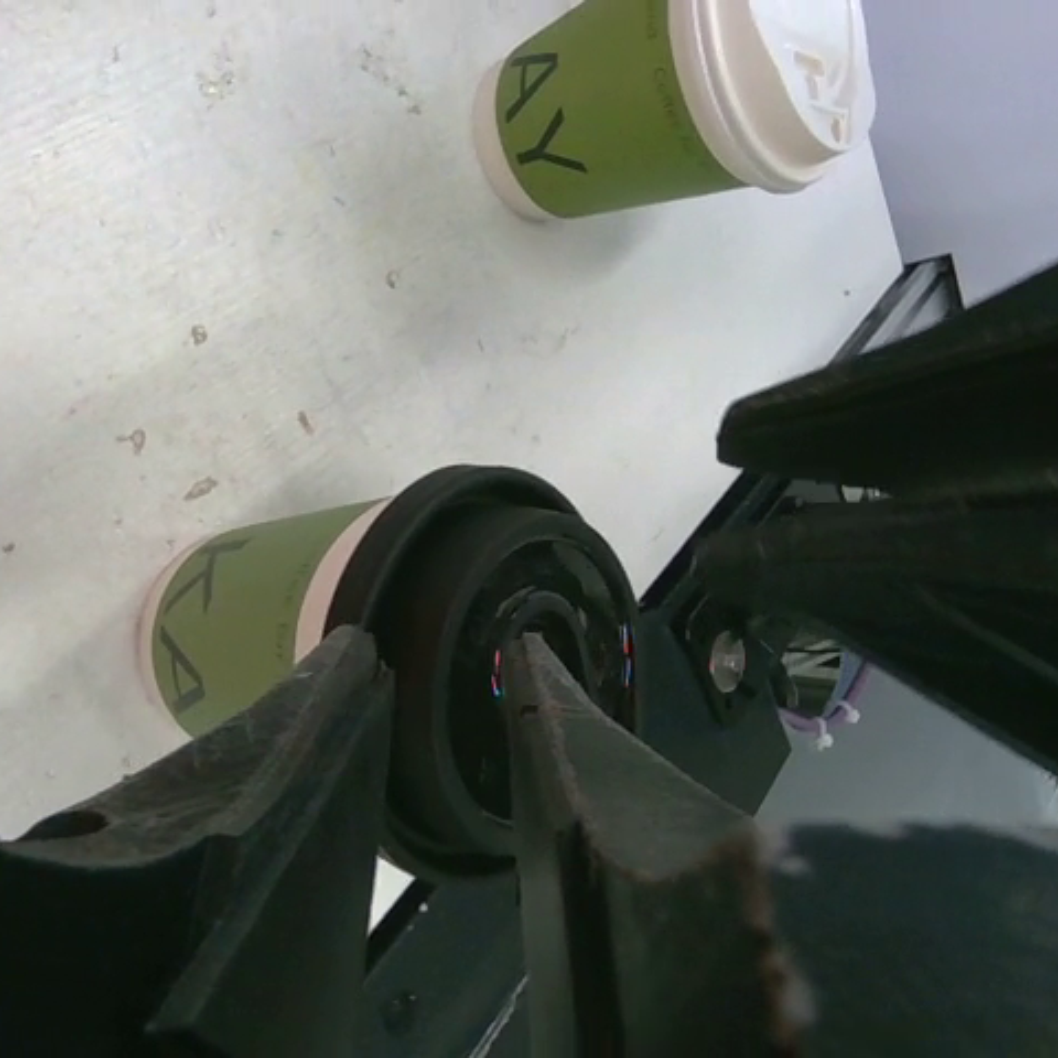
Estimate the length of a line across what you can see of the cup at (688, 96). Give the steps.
Physical size ~ 13.4 cm
Endpoints: (475, 121), (869, 75)
Size in the image = sqrt((869 - 475)**2 + (121 - 75)**2) = 397 px
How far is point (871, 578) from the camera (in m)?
0.15
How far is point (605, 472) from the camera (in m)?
0.41
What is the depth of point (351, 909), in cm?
12.1
